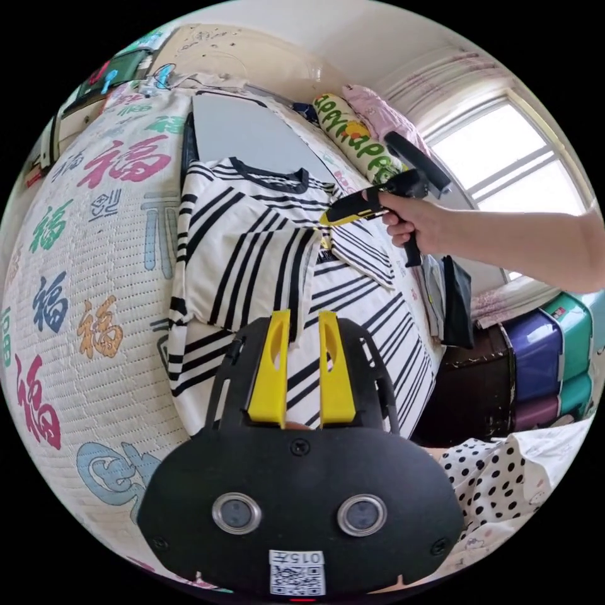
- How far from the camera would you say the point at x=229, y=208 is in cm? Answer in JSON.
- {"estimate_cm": 18.9}
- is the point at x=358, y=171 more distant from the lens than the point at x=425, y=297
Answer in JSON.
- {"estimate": true}
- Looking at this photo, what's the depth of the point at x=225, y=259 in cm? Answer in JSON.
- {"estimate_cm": 16.9}
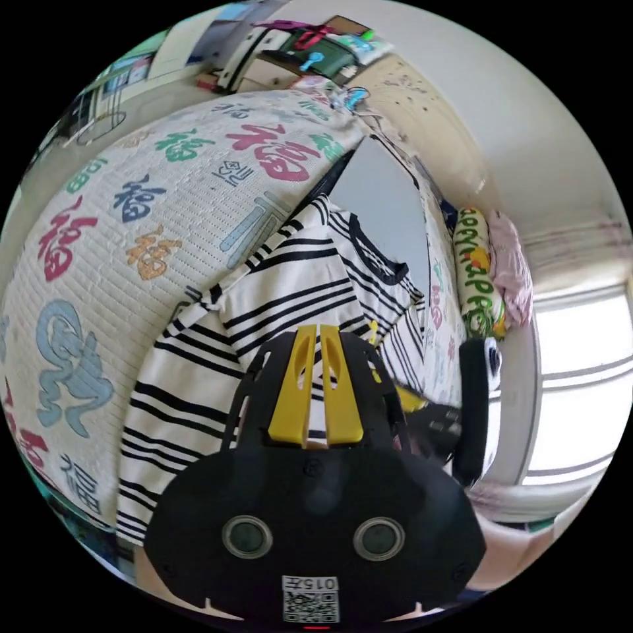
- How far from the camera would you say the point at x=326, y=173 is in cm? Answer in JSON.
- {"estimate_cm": 30.8}
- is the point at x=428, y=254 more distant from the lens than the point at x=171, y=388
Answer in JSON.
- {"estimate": true}
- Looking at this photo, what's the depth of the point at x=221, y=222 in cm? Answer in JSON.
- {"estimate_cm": 18.3}
